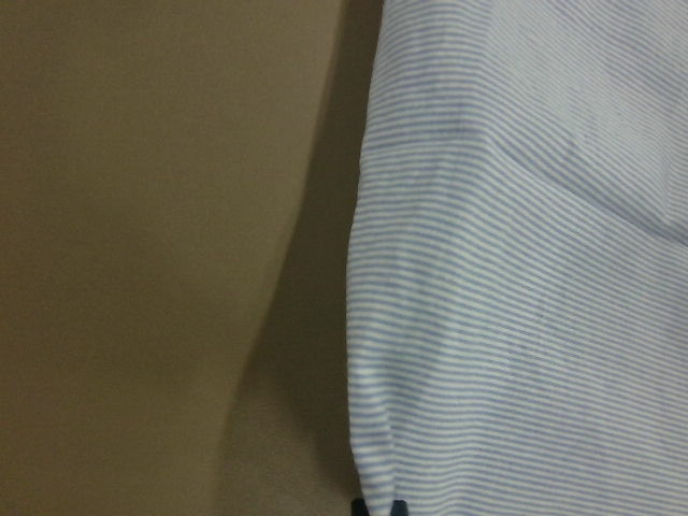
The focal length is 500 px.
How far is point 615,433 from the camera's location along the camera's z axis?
0.203 m

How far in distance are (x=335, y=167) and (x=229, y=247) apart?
0.047 m

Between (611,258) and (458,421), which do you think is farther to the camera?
(611,258)

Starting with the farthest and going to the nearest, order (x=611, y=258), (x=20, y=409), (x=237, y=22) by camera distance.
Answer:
(x=611, y=258) > (x=237, y=22) > (x=20, y=409)

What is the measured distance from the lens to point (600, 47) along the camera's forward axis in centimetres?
20.8

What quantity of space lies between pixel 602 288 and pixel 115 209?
0.187m

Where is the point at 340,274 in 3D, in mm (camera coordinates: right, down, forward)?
(-2, 5, 177)

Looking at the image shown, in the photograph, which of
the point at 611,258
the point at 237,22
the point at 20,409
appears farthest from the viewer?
the point at 611,258

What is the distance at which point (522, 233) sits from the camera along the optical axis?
185 millimetres

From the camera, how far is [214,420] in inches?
6.40

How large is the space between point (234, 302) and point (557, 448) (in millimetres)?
136

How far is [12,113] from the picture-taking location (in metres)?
0.151

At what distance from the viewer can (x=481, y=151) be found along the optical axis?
170mm

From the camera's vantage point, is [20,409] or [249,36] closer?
[20,409]

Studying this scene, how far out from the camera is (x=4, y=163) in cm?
15.0

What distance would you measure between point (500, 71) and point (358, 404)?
0.410 feet

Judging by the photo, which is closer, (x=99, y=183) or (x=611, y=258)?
(x=99, y=183)

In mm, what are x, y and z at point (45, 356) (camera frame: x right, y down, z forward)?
(-90, 29, 151)

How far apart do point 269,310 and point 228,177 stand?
4.7 centimetres

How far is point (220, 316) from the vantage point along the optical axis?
165 mm

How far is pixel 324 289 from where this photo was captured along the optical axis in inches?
6.89

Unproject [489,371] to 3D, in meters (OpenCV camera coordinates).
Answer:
(0.053, 0.040, 0.182)

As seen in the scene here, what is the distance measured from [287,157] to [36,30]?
8.6 centimetres
